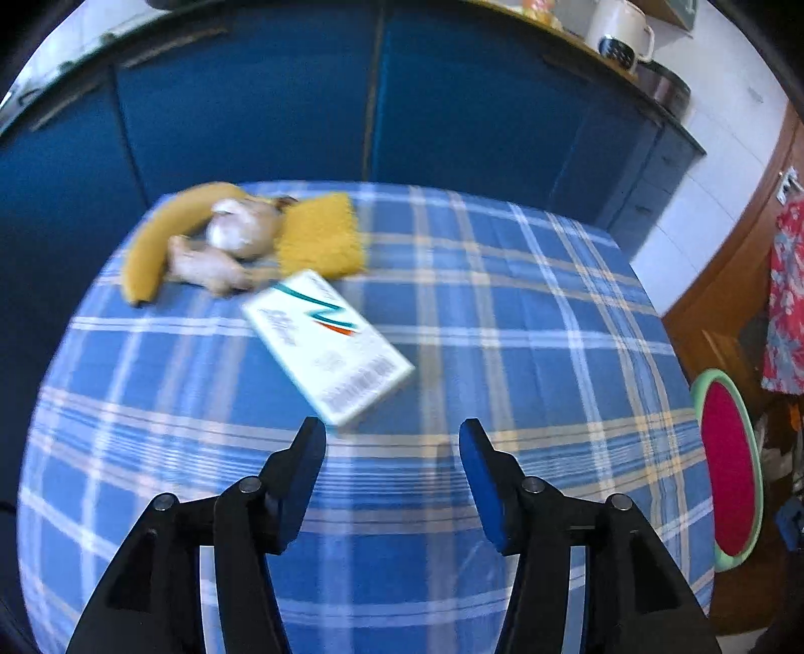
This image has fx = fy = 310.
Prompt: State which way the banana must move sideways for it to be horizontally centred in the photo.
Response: right

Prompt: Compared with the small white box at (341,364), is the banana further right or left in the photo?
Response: left

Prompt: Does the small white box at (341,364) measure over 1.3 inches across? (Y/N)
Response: Y

